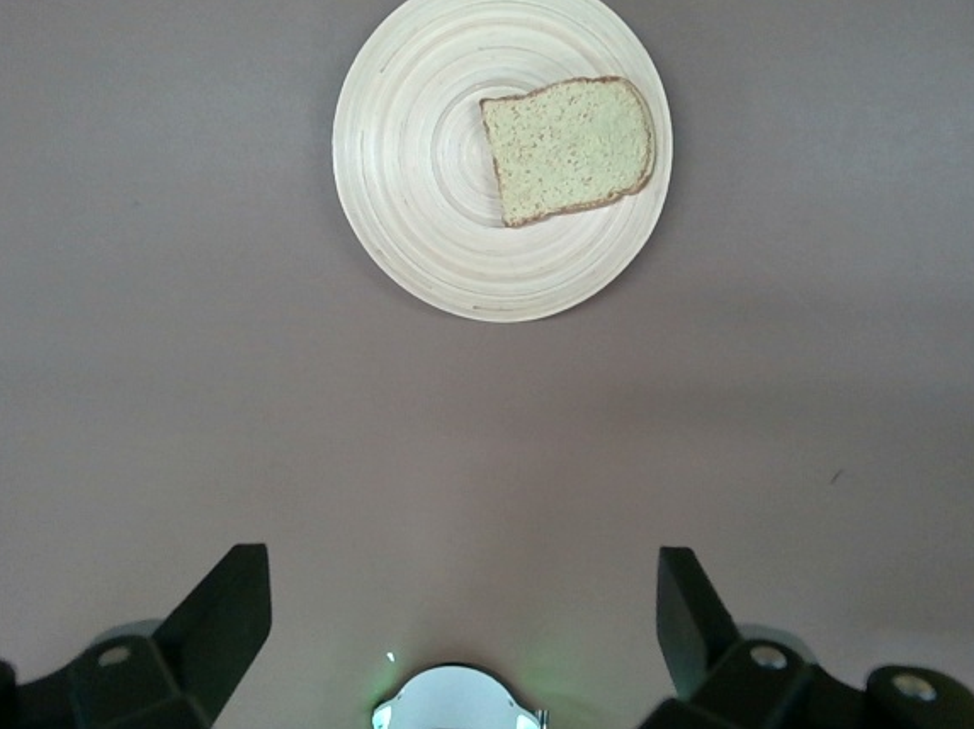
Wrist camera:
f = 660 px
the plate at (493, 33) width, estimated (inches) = 11.9
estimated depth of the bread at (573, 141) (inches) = 22.9
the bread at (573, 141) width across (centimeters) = 14.1
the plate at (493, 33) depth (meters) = 0.582
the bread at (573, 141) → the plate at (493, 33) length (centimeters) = 12.0
